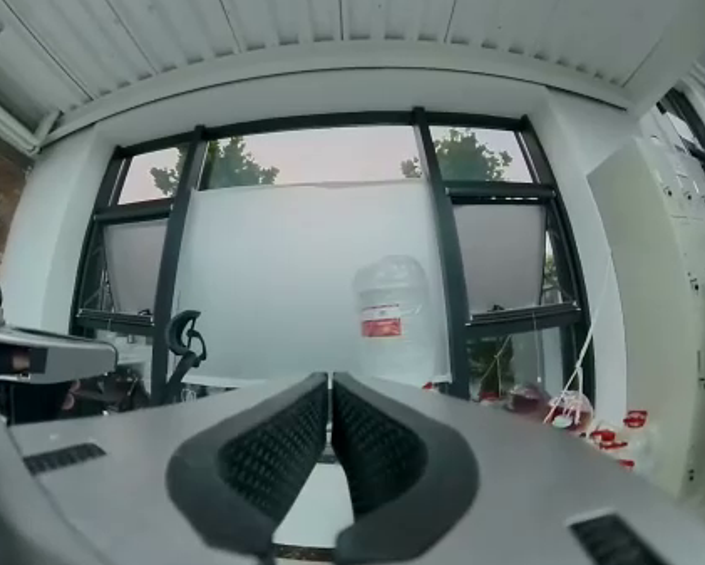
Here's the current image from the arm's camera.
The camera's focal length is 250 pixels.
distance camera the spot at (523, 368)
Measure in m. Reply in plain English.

It's roughly 1.58 m from the lens.

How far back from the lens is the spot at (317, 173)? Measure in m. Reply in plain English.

Around 1.54 m.

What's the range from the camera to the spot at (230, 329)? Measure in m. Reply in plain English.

1.36 m, roughly.

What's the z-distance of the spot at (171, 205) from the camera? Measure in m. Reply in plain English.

I'd estimate 1.40 m.

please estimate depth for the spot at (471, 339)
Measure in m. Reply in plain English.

It's about 1.30 m away.

